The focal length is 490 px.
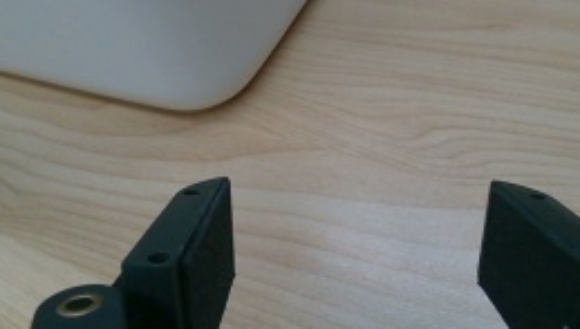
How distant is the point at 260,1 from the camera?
0.693ft

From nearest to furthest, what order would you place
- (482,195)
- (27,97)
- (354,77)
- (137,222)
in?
(482,195), (137,222), (354,77), (27,97)

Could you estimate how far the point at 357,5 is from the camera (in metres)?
0.26

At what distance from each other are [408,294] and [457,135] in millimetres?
71

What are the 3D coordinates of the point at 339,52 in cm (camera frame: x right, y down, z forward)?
(2.4, -5.4, 23.8)

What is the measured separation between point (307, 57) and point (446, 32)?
67 mm

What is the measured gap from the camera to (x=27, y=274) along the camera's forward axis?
0.20 meters

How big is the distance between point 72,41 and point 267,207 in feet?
0.35

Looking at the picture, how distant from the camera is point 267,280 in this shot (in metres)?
0.17

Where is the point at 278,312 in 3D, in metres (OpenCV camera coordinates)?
(-0.004, 0.051, 0.165)

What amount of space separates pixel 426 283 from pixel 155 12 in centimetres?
13.5

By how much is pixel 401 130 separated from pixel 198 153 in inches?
3.47

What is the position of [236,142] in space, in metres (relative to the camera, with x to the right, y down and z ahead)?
(-0.023, -0.009, 0.216)

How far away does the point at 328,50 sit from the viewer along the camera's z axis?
24.1 cm

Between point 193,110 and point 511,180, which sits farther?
point 193,110

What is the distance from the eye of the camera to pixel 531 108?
0.19 meters

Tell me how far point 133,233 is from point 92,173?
42 mm

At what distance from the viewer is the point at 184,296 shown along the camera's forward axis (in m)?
0.07

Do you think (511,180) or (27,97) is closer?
(511,180)

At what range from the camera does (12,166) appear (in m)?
0.24

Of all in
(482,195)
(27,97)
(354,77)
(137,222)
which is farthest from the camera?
(27,97)

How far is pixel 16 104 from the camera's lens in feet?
0.87
